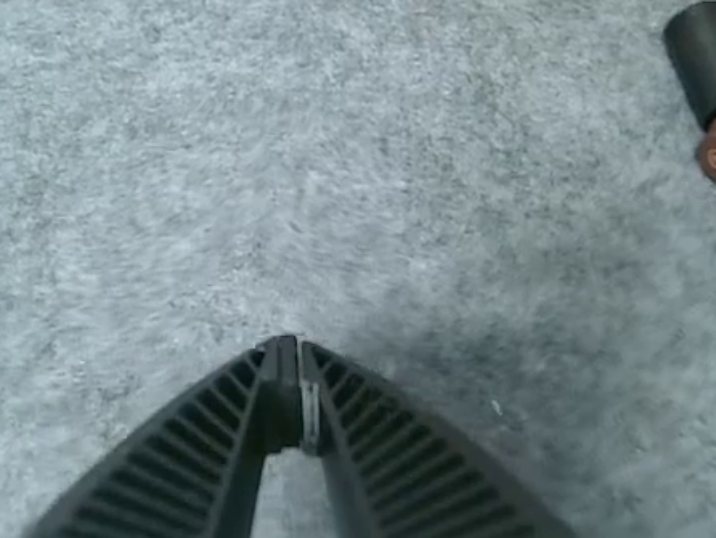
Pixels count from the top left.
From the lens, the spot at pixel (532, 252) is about 19.2 centimeters away.
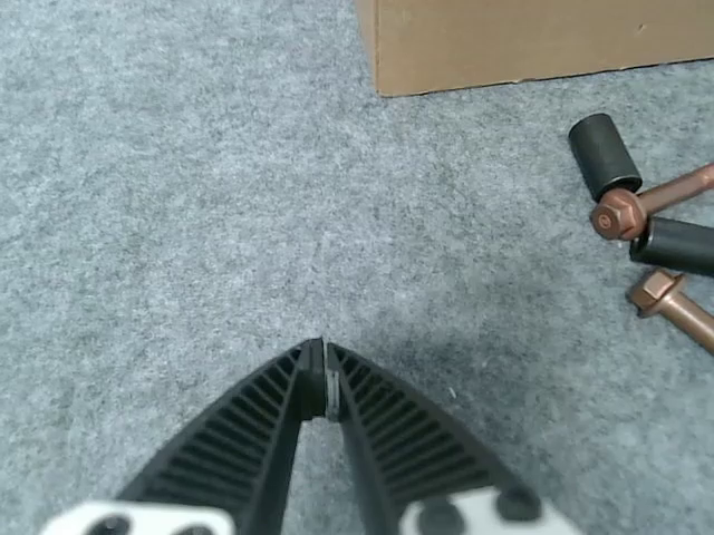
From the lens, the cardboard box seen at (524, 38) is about 21.6 centimeters away.
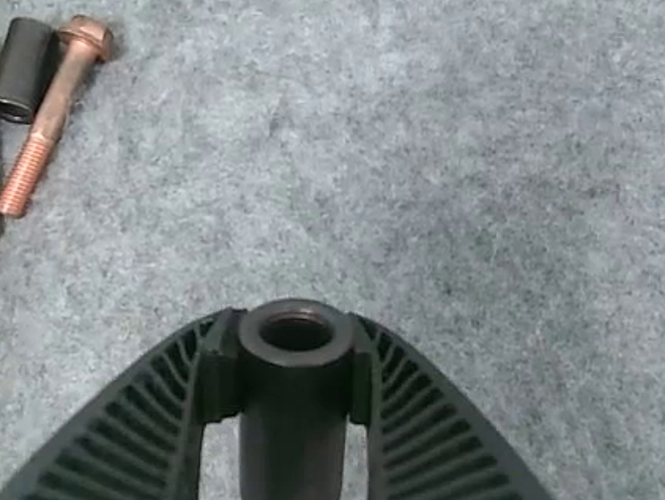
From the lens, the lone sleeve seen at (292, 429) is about 12.3 centimeters away.
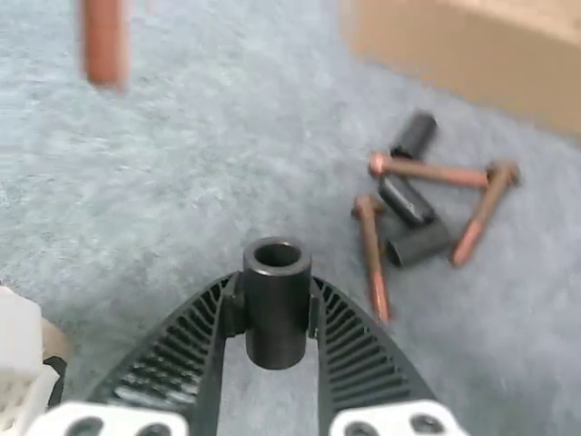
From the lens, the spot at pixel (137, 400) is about 7.9 centimeters away.
